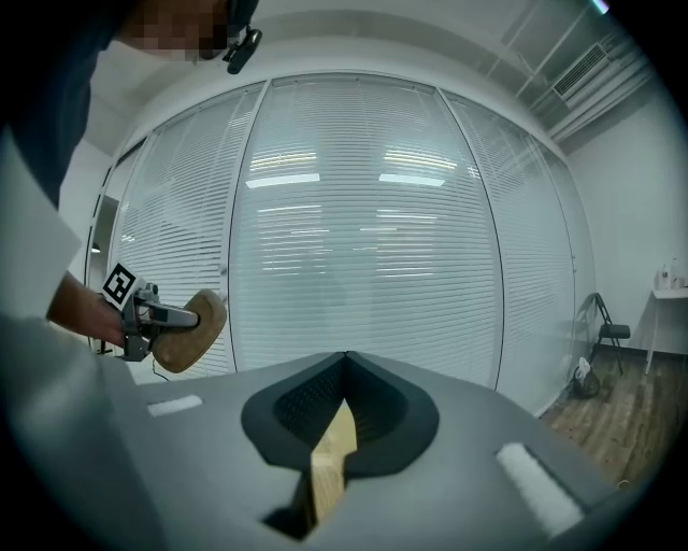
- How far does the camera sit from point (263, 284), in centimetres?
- The range from the camera to point (263, 284) is 50 centimetres.
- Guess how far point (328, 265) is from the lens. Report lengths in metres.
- Measured from the camera, point (328, 265) is 0.52 metres away.
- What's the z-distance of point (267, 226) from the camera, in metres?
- The range from the camera to point (267, 226) is 0.52 metres.
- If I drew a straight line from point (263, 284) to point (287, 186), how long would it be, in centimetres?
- The 3D distance between point (263, 284) and point (287, 186) comes to 36 centimetres.
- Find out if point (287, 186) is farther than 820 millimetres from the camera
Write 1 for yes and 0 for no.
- 0
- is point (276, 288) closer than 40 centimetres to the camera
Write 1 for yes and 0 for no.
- 0
